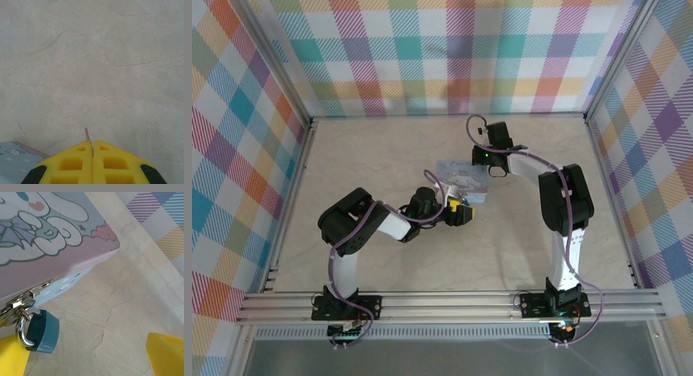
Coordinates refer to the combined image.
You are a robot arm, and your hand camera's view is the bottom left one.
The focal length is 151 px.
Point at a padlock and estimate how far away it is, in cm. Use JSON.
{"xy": [43, 330], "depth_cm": 8.3}
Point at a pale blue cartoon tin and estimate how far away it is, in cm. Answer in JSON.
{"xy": [23, 249], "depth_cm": 5.8}
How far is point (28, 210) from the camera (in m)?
0.071
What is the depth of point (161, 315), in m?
0.268
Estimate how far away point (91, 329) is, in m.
0.156
